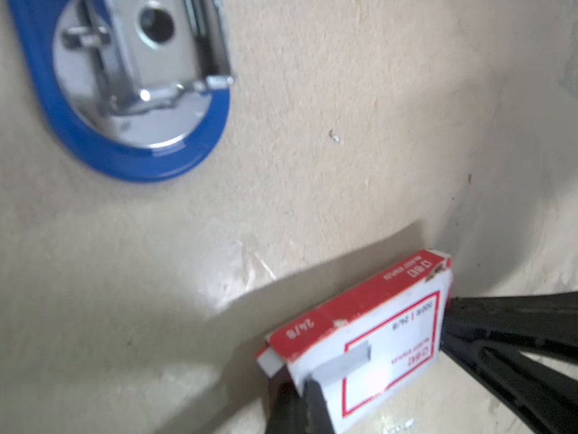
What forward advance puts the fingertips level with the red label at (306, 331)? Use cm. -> approximately 0.9 centimeters
